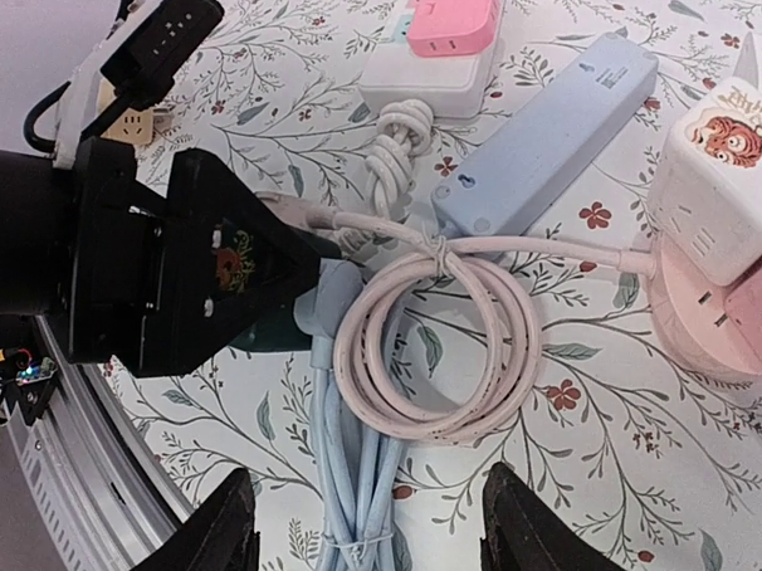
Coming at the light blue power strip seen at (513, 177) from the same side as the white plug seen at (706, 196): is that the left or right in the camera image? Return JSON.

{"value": "right"}

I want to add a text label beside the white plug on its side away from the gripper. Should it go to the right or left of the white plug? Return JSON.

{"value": "right"}

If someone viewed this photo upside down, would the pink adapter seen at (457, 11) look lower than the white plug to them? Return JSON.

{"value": "yes"}

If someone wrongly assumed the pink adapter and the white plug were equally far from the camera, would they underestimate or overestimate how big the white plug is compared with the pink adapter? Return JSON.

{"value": "overestimate"}

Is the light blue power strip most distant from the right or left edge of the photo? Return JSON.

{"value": "left"}

